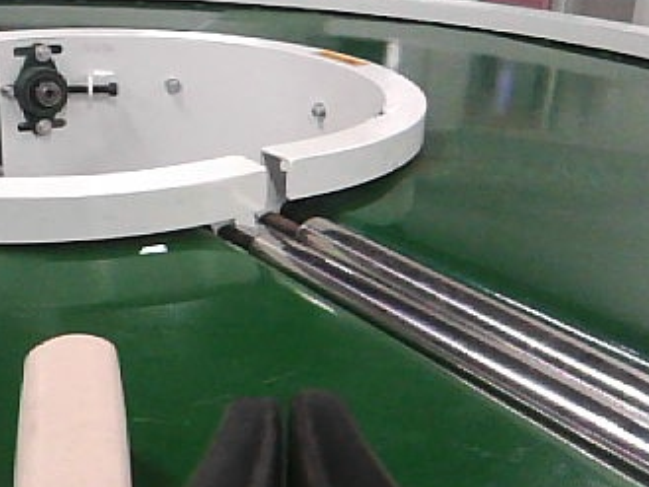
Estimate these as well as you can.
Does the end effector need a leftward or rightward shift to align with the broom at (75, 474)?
left
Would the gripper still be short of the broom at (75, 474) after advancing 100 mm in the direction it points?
yes
